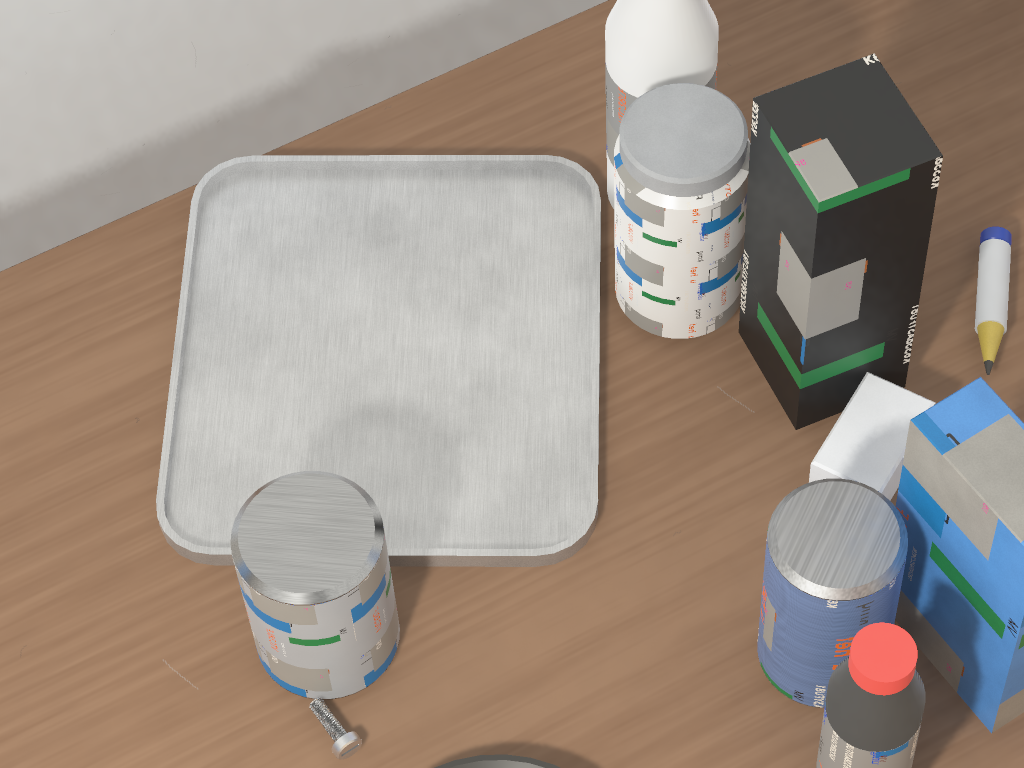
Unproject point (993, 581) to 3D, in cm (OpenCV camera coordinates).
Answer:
(22.2, 9.1, 119.2)

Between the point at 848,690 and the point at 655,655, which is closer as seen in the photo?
the point at 848,690

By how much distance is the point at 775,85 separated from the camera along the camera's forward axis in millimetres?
1518

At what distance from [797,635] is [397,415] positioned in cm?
27.6

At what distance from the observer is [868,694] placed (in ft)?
3.830

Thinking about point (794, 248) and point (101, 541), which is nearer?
point (794, 248)

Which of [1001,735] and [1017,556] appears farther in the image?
[1001,735]

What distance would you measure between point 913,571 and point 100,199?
2.475 feet

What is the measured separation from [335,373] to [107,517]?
147 mm

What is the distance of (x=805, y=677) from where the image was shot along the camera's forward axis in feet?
4.168

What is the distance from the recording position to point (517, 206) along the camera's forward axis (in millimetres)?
1474

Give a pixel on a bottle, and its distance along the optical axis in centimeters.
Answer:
[873,703], 116.9 centimeters

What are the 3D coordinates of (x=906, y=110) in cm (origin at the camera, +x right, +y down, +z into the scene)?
(19.0, -13.2, 124.4)

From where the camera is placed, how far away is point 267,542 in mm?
1236

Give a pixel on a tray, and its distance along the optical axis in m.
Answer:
[392,351], 1.423 m

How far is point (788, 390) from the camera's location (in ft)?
4.507

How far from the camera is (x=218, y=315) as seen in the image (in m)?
1.440

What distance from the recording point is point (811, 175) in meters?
1.225

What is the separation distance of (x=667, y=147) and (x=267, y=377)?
0.865ft
